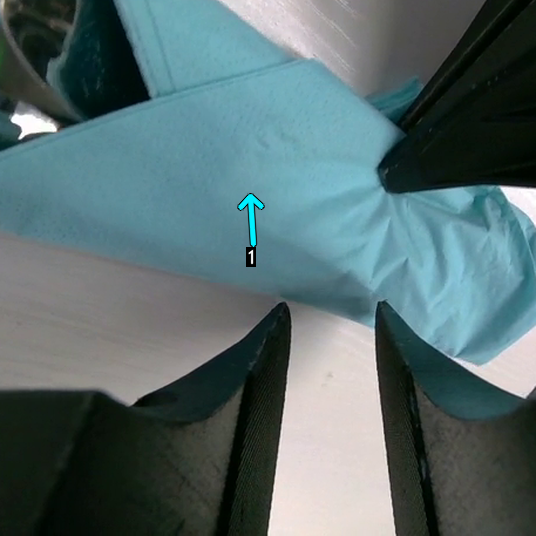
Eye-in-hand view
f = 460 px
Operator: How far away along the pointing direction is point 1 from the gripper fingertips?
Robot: 0.7cm.
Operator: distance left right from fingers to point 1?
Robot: Left: 2.0cm.
